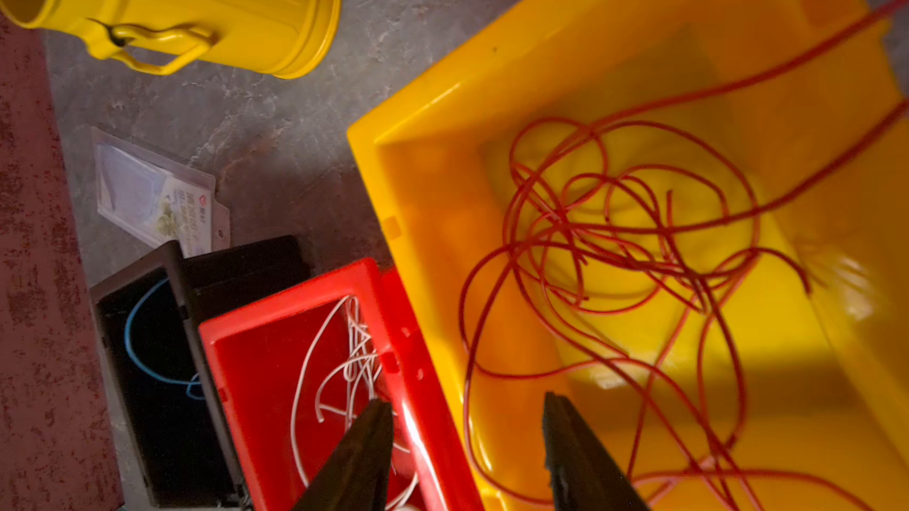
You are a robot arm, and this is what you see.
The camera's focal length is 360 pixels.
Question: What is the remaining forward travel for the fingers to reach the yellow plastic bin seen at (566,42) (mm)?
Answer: 46 mm

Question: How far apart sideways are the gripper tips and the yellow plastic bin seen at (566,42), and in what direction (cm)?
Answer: Right 2.8 cm

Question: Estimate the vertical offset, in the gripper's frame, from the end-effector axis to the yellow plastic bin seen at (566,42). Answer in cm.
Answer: Up 8.3 cm

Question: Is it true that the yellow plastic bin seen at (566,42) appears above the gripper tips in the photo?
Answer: Yes

